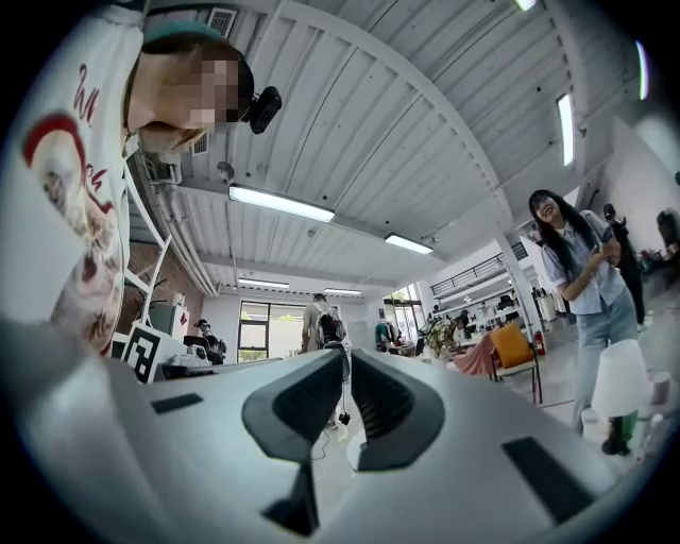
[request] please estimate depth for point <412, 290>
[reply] 7.24 m
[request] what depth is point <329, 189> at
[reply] 2.02 m
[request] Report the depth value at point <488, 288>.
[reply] 5.90 m
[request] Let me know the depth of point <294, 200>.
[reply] 1.68 m
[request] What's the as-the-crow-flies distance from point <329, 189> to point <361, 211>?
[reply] 0.66 m
